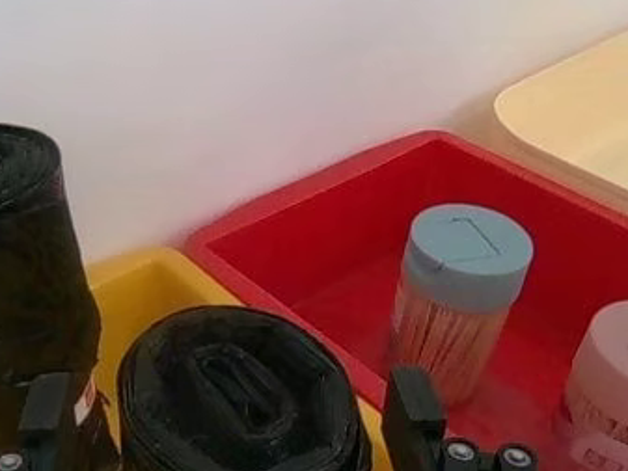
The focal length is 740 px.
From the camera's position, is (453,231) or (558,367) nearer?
(453,231)

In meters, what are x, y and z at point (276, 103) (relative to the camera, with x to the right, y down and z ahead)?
(-0.018, -0.062, 0.352)

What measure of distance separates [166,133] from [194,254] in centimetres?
5.2

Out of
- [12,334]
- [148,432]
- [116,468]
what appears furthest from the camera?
[116,468]

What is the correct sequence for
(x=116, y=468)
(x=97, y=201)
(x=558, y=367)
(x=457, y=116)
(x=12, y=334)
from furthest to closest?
1. (x=457, y=116)
2. (x=558, y=367)
3. (x=97, y=201)
4. (x=116, y=468)
5. (x=12, y=334)

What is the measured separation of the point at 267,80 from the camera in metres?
0.342

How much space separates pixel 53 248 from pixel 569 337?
276 millimetres

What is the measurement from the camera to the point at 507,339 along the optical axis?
1.253 feet

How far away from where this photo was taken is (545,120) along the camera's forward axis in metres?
0.487

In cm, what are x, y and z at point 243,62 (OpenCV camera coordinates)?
(-3.2, -7.5, 32.8)

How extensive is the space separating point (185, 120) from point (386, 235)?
0.145 m

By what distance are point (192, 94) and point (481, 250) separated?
0.135m

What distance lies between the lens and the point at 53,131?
0.878 ft

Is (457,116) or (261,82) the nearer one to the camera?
(261,82)

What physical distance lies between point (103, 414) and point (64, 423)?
0.093 metres

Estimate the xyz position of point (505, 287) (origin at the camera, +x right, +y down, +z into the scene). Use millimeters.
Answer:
(73, 21, 296)

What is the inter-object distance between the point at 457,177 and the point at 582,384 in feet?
0.535

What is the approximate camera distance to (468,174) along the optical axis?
15.65 inches

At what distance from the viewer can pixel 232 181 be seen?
0.349m

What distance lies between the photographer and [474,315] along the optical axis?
300mm

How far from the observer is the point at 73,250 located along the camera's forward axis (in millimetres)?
195

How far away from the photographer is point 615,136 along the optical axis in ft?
1.822

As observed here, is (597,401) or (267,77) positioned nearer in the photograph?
(597,401)
